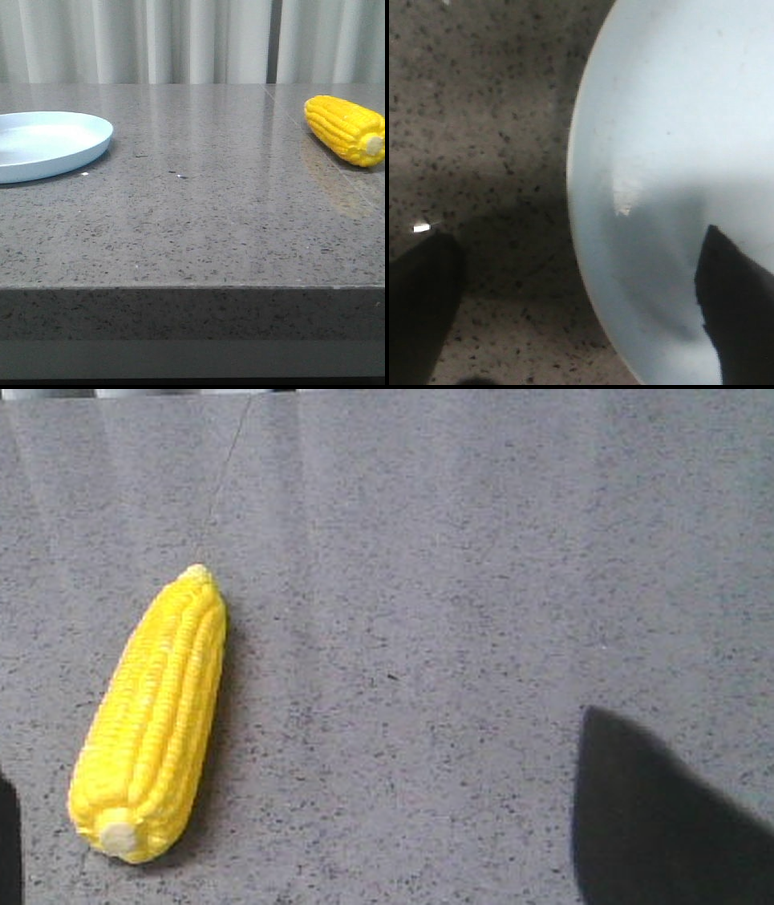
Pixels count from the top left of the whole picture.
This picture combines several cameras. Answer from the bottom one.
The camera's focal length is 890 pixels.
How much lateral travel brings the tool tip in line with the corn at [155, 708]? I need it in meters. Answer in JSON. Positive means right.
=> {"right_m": -0.057}
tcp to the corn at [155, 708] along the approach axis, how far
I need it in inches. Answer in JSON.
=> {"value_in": 8.8}
